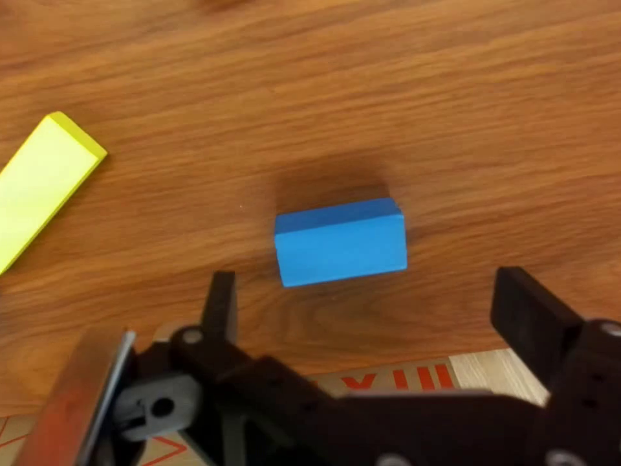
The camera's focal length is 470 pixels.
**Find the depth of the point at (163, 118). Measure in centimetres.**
22.6

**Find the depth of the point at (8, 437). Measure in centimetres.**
28.1

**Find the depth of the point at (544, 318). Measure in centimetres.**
13.3

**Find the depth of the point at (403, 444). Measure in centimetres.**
7.4

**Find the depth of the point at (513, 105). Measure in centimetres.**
22.8

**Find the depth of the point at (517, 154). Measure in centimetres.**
23.7

